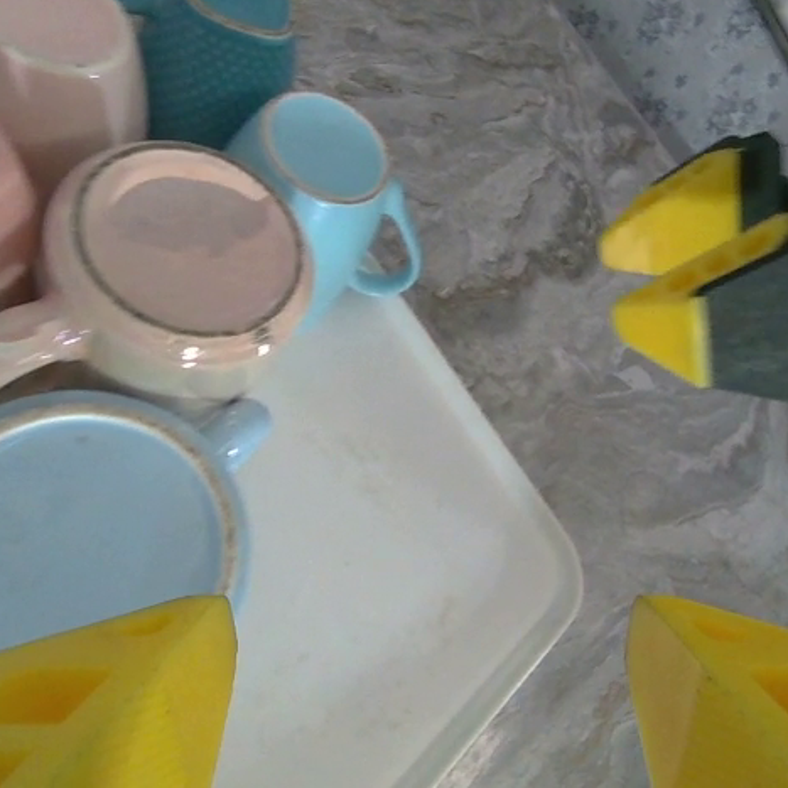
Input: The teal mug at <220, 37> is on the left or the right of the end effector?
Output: Left
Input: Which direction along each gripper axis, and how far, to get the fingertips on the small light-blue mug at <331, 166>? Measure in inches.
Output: Left: 1.6 inches, up: 1.4 inches, forward: 8.4 inches
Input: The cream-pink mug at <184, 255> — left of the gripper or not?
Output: Yes
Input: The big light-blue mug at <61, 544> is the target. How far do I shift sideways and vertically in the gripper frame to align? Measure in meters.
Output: Left: 0.107 meters, down: 0.053 meters
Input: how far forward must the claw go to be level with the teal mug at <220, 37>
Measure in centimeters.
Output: 23.9 centimeters
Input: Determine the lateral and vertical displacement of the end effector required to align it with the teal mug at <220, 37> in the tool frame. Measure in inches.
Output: Left: 3.5 inches, up: 3.3 inches
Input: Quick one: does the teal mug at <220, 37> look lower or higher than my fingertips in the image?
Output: Higher
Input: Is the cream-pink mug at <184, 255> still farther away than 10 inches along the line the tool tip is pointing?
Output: No
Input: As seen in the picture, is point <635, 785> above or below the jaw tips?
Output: Below
